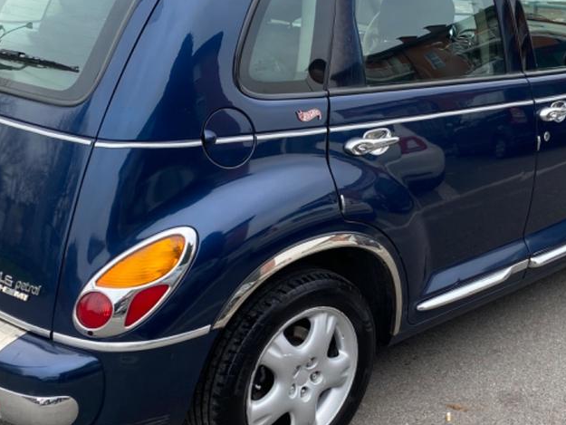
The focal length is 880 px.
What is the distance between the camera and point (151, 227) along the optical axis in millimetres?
2427

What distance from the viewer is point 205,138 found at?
2517 millimetres

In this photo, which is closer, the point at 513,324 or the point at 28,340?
the point at 28,340

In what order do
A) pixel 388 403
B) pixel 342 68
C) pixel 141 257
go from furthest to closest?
pixel 388 403 > pixel 342 68 > pixel 141 257

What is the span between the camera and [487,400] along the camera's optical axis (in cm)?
342

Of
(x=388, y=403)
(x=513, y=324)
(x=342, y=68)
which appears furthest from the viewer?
(x=513, y=324)

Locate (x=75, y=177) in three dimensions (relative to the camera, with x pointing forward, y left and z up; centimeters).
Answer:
(244, 56, 10)

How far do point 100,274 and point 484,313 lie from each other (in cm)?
231

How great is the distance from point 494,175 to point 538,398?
2.99ft

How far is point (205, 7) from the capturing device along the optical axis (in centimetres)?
257

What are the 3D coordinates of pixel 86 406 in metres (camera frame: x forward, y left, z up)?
(2.45, 0.54, -0.54)

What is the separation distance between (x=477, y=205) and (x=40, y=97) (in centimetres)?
165

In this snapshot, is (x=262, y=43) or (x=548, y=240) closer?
(x=262, y=43)

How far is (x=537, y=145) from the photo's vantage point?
354cm

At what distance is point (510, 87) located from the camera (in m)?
3.42

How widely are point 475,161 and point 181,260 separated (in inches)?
53.2

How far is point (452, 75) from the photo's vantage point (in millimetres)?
3251

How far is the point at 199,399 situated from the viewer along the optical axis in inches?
105

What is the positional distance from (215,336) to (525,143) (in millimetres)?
1616

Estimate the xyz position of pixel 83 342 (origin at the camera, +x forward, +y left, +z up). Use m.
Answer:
(2.42, 0.54, -0.35)

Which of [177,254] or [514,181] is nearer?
[177,254]

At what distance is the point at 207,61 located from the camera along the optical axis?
2.54 metres

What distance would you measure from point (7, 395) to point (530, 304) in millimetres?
2681
